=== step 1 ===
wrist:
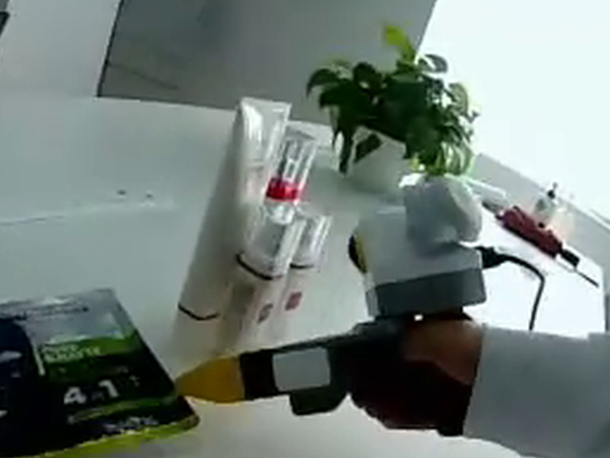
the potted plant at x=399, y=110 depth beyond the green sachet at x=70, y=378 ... 75.9 centimetres.
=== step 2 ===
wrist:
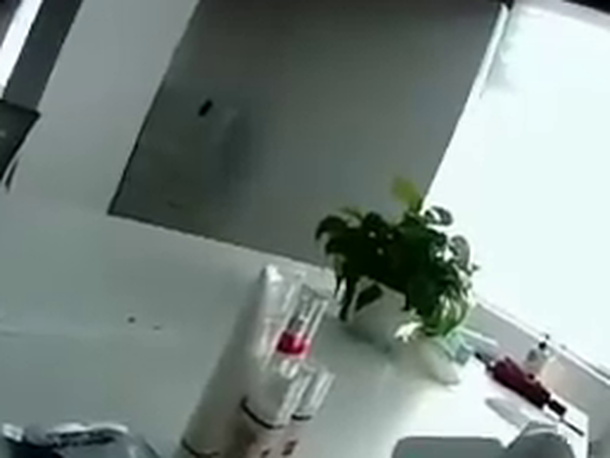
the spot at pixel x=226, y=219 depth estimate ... 331.7 centimetres.
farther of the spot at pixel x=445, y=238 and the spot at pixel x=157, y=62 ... The spot at pixel x=157, y=62.
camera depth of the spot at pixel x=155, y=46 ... 286.9 centimetres.
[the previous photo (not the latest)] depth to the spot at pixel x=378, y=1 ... 257.4 centimetres.
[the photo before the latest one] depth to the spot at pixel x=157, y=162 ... 75.4 centimetres.
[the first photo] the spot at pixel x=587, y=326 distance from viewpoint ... 86.4 centimetres.
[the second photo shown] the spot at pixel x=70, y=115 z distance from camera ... 263.9 centimetres.
